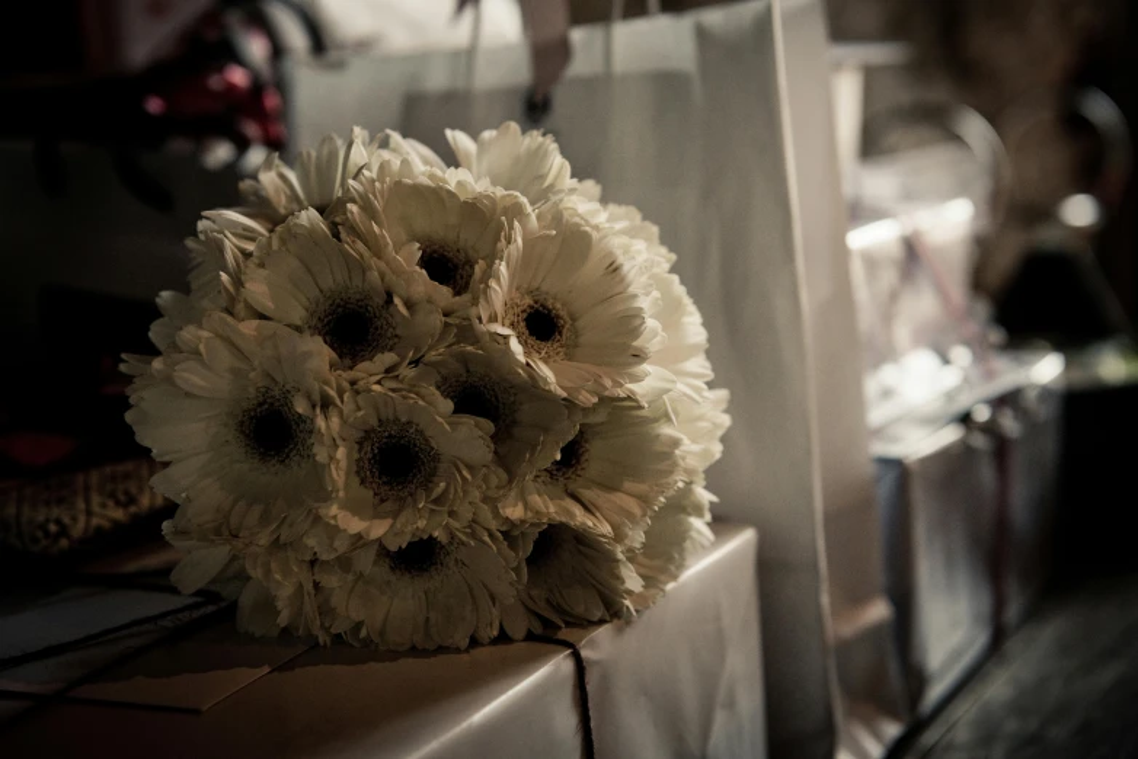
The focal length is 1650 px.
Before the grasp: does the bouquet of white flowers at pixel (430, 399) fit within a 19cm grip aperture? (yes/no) No
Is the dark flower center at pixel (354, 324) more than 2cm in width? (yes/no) Yes
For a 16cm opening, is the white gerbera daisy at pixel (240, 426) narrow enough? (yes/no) Yes
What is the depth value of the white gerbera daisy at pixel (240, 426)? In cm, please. 66.6
